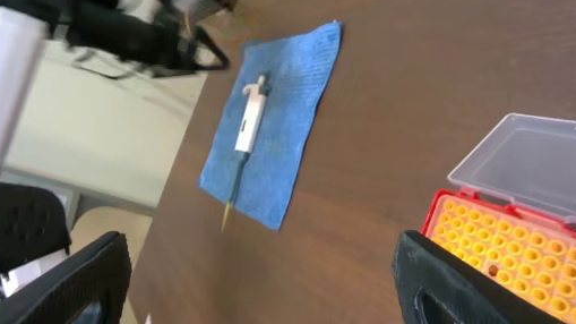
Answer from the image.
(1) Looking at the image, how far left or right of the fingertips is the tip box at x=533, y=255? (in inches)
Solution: 6.0 right
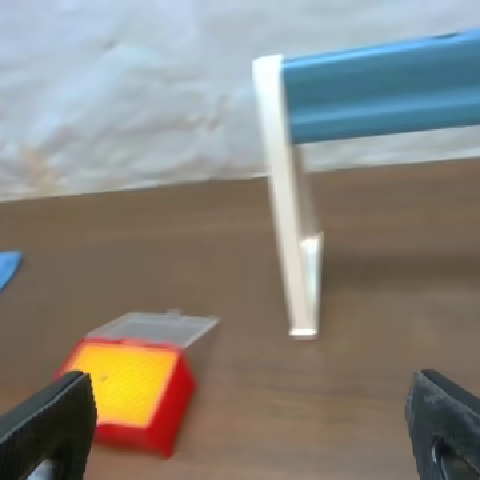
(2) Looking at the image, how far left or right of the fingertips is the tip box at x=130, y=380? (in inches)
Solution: 4.7 left
